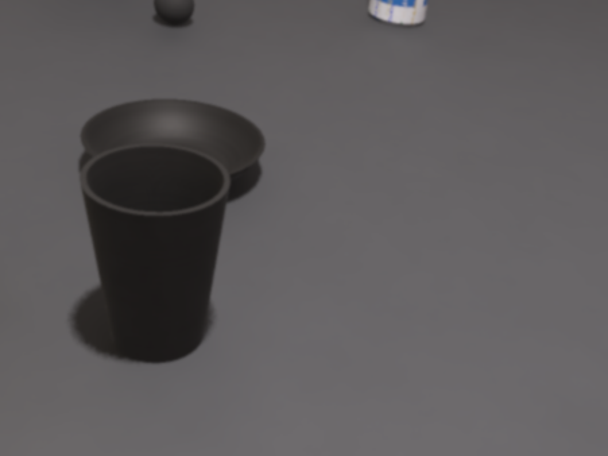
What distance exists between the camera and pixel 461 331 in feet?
1.685

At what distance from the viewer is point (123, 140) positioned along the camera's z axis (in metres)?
0.663

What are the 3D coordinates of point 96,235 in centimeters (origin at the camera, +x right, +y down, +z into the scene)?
(-10.4, 0.4, 42.4)

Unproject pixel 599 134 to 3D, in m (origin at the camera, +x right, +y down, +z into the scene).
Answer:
(0.297, -0.095, 0.801)

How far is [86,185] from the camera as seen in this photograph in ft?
1.371

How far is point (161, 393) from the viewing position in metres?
0.446

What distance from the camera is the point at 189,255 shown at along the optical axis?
42.4 centimetres

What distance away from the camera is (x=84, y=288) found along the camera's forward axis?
51.8cm

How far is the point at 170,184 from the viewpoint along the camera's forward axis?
47.0 cm

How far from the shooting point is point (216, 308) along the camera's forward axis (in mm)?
512

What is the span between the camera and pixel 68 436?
16.38 inches
